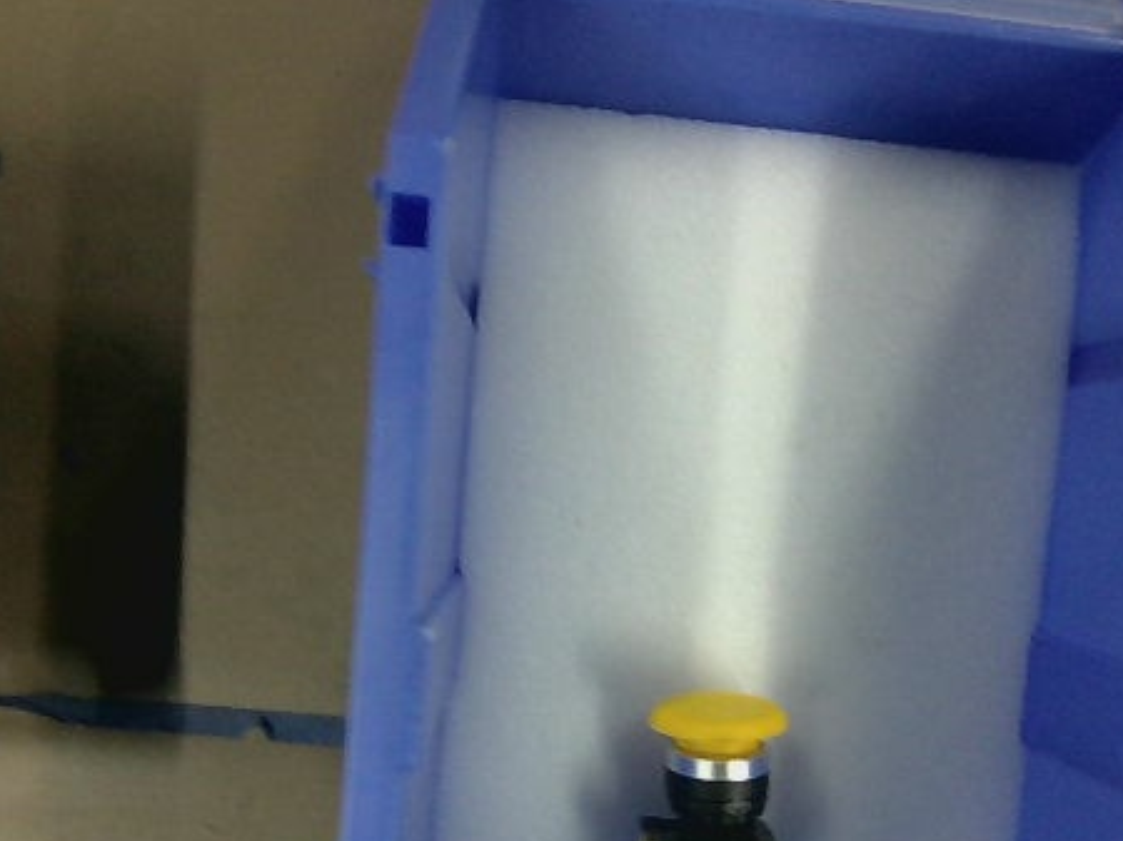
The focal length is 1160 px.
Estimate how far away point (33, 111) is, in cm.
36.0
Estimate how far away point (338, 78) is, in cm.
36.1
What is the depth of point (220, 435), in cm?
36.9
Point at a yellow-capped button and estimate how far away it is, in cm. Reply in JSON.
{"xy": [709, 724], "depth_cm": 31.2}
